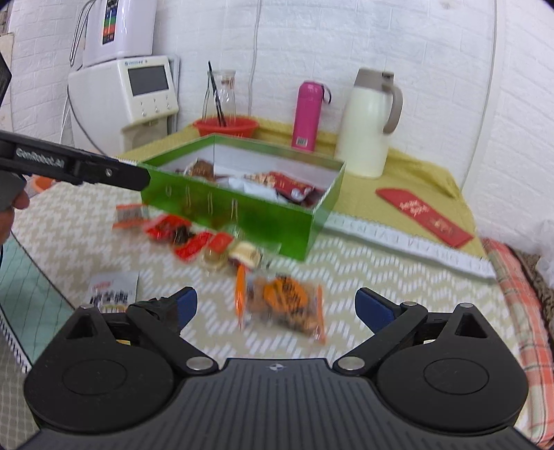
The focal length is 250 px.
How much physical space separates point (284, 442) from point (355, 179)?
0.58 metres

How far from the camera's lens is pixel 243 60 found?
0.66 metres

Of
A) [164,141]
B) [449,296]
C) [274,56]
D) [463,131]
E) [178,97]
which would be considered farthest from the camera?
[178,97]

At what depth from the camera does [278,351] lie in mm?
203

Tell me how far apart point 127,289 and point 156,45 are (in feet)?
3.09

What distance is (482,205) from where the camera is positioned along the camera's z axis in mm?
582

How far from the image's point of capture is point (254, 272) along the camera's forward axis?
0.834 ft

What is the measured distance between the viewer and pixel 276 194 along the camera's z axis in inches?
14.35

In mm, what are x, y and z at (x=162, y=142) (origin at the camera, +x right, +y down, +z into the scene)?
(-335, -242, 675)

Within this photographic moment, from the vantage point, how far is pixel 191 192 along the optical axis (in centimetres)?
32.2

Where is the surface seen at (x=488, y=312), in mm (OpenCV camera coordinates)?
(279, 114, 241)

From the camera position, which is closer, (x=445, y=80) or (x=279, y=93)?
(x=445, y=80)

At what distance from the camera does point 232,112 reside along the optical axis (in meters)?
0.64

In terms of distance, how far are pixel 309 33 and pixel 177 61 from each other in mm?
469

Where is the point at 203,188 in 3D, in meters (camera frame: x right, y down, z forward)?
(-0.091, -0.046, 0.309)

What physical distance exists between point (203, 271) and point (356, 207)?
0.959 ft

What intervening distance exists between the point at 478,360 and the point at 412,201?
0.51 m

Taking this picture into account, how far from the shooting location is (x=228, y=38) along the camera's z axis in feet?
2.09

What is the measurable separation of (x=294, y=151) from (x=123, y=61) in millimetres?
612

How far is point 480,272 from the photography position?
30.9cm

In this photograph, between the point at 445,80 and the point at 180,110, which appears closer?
the point at 445,80

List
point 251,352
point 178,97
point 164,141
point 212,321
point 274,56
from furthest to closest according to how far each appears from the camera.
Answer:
1. point 178,97
2. point 164,141
3. point 274,56
4. point 212,321
5. point 251,352
